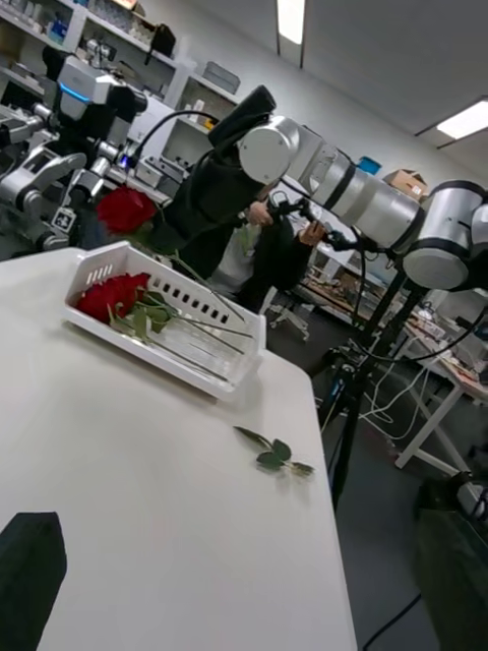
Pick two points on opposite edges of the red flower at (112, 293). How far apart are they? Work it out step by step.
True span ≈ 7.3 cm
Opposite edges: (108, 280), (122, 317)
Apparent span = √((122 - 108)² + (317 - 280)²) = 40 px
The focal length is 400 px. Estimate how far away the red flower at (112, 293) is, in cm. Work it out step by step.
Depth = focal length × true span / apparent span = 400 × 7.3 / 40 = 73.0 cm
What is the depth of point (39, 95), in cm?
521.2
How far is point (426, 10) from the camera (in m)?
3.433
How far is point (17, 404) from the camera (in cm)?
48.3
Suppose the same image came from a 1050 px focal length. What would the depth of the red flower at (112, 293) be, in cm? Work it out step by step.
Depth = focal length × true span / apparent span = 1050 × 7.3 / 40 = 191.6 cm
